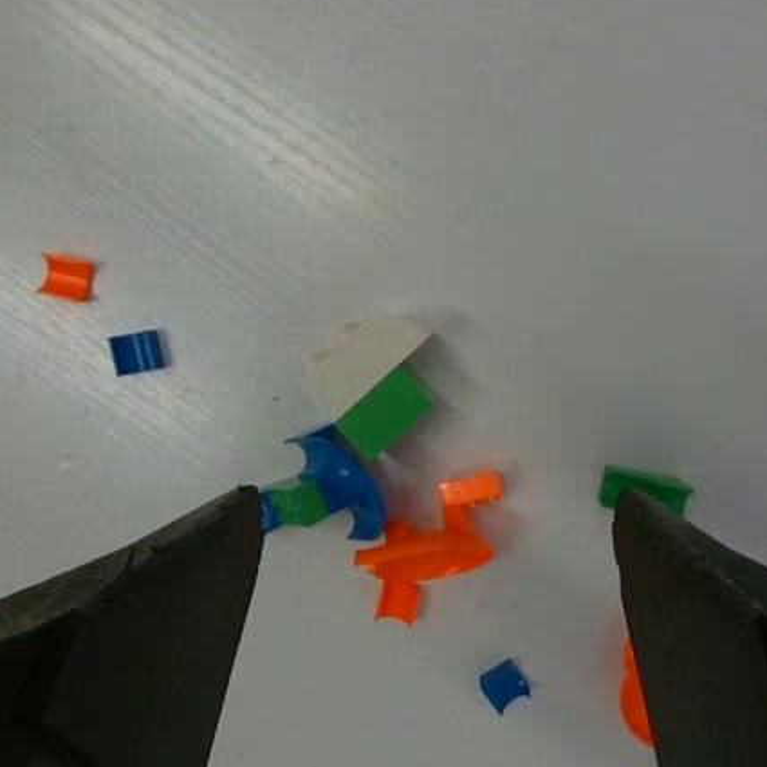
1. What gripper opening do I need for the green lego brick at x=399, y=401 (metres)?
Close to 0.019 m.
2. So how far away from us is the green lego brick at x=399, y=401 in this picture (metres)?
Close to 0.253 m.
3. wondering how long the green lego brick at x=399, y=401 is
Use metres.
I make the green lego brick at x=399, y=401 about 0.034 m.
